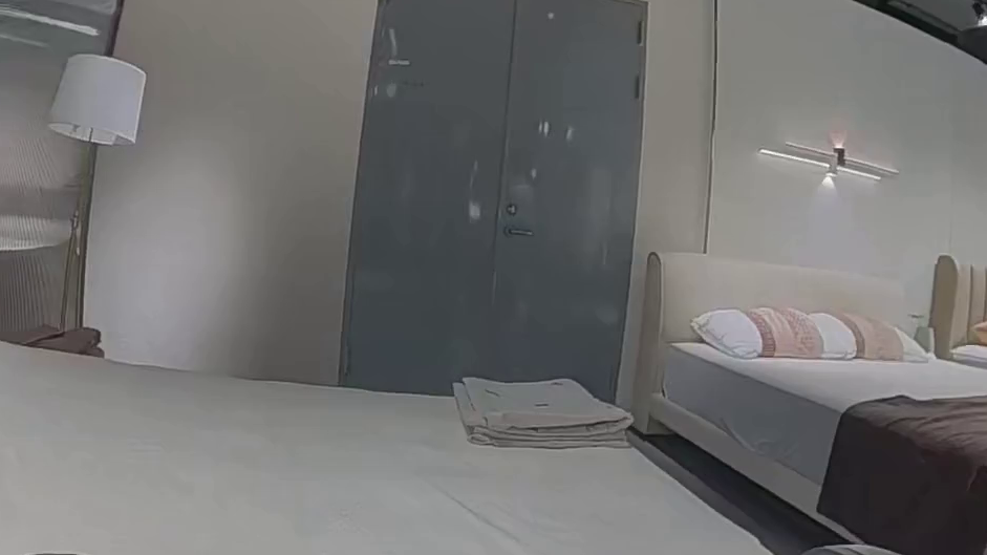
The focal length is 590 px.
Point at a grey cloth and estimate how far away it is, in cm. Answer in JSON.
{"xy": [557, 412], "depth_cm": 106.0}
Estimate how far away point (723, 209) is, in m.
3.090
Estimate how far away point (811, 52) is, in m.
3.164
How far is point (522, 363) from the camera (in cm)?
297.7
